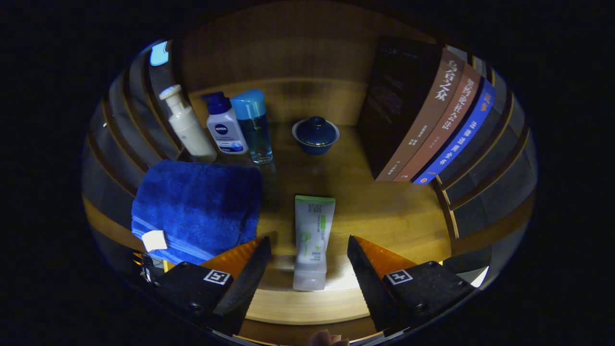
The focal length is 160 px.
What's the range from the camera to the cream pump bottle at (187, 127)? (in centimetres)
16.5cm.
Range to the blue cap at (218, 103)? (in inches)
6.5in.
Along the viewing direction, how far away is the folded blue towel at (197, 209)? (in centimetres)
13.6cm.
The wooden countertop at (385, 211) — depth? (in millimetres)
215mm.
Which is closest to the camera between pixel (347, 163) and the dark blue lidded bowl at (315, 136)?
The dark blue lidded bowl at (315, 136).
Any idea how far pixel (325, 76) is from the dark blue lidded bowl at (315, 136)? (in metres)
0.134m.
